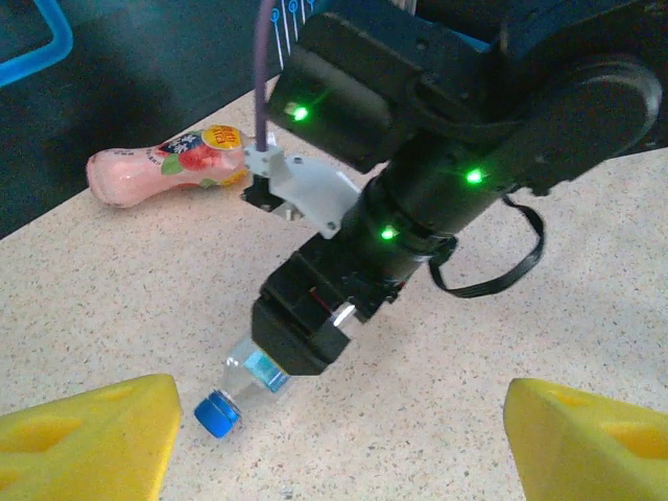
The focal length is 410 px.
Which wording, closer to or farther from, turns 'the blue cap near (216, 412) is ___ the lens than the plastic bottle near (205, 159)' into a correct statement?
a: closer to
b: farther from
a: closer to
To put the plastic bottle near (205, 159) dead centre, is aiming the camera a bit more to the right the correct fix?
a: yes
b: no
b: no
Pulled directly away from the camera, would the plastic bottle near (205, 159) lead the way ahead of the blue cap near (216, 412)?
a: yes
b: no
a: yes
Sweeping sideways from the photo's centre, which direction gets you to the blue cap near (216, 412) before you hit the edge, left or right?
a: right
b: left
b: left
